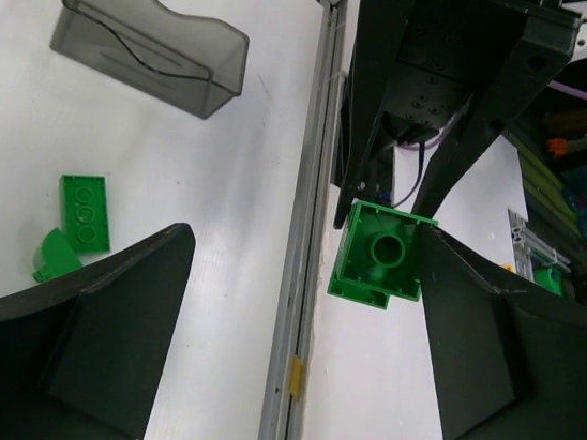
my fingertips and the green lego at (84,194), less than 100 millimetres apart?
no
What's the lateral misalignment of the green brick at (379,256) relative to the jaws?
3.2 centimetres to the right to line up with the green brick at (379,256).
